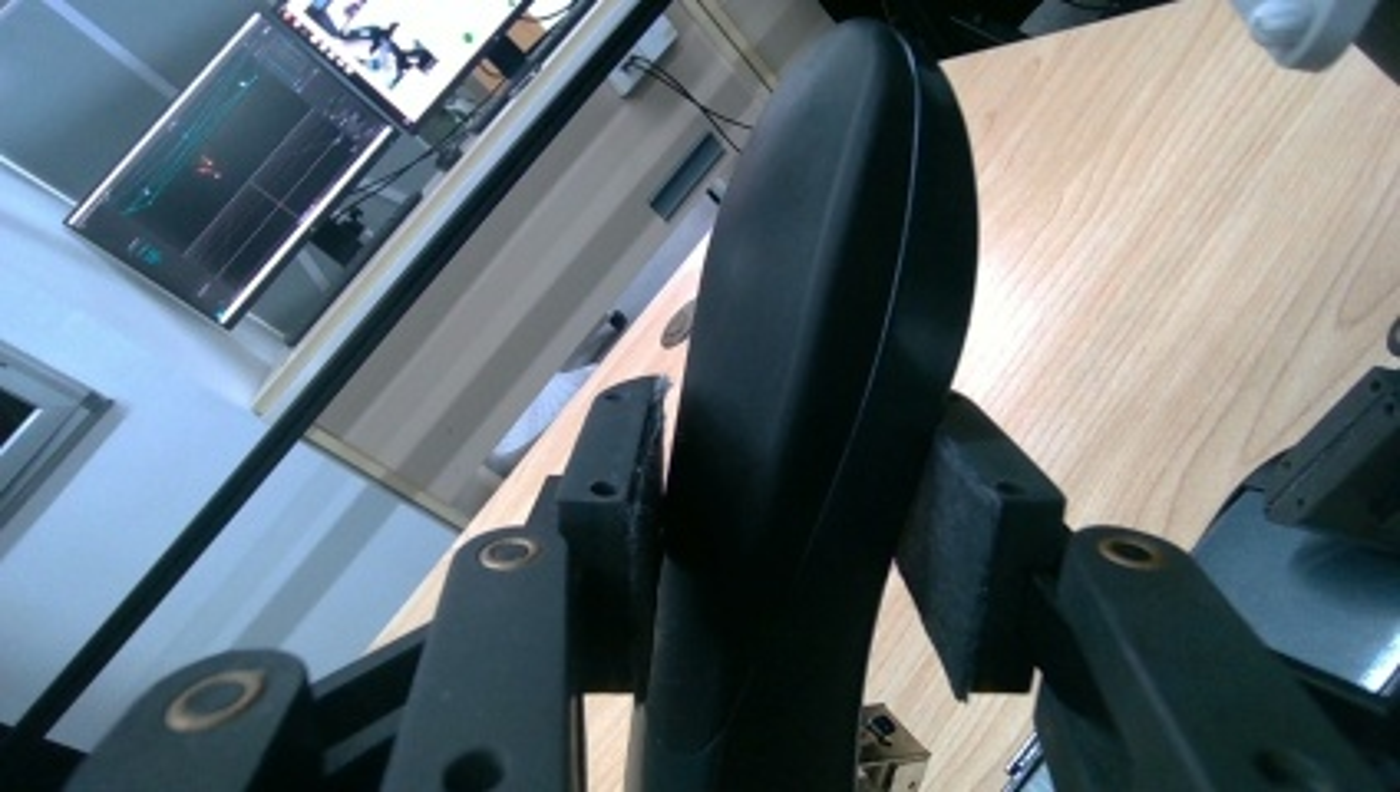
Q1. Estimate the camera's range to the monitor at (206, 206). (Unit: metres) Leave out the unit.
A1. 1.595

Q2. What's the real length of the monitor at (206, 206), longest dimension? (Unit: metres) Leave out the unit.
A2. 0.602

